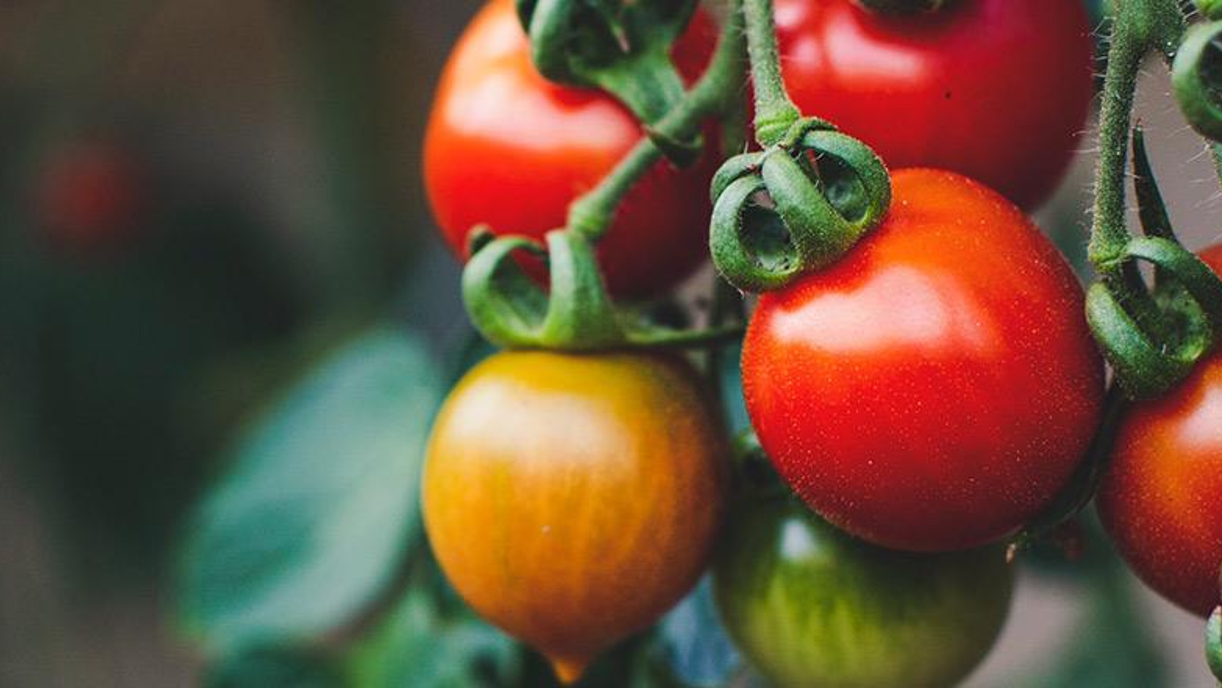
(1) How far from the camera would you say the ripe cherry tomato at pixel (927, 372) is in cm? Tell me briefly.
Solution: Close to 24.9 cm.
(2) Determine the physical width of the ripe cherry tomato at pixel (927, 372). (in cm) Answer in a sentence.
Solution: I'd estimate 3.3 cm.
